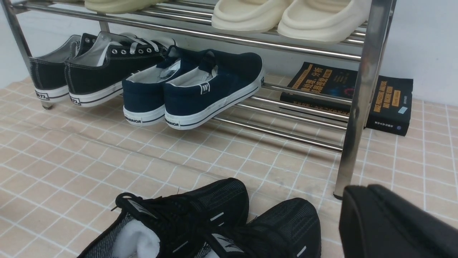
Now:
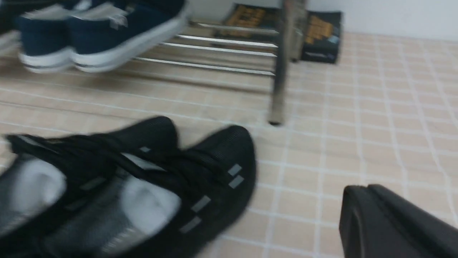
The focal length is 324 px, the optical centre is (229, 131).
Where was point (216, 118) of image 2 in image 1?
[282, 182]
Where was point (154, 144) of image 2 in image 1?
[227, 207]
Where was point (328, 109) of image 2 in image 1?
[393, 187]
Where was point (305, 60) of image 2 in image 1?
[372, 128]
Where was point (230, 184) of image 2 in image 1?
out of view
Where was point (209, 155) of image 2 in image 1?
[280, 234]
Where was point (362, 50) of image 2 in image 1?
[433, 122]
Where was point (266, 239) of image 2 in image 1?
out of view
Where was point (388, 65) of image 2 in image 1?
out of view
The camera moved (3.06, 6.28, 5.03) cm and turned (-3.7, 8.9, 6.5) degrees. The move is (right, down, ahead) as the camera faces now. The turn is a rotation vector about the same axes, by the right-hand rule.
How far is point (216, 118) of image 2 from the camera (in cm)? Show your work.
Match in image 1: (282, 182)
Lens distortion: small
Corrected for the turn = (282, 182) rotated by (3.7, -8.9, -6.5) degrees = (235, 157)
Parallax in y = 157 − 118 = 39 px
Pixels from centre = 157 − 131 = 26 px
Depth = (focal length × move down − pixels from centre × move ahead) ÷ parallax = (324 × 6.28 − 26 × 5.03) ÷ 39 = (2034.72 − 130.78) ÷ 39 = 1903.94 ÷ 39 = 48.8 cm
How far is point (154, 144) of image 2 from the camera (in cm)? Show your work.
Match in image 1: (227, 207)
Lens distortion: small
Corrected for the turn = (227, 207) rotated by (3.7, -8.9, -6.5) degrees = (184, 189)
Parallax in y = 189 − 144 = 45 px
Pixels from centre = 189 − 131 = 58 px
Depth = (focal length × move down − pixels from centre × move ahead) ÷ parallax = (324 × 6.28 − 58 × 5.03) ÷ 45 = (2034.72 − 291.74) ÷ 45 = 1742.98 ÷ 45 = 38.7 cm
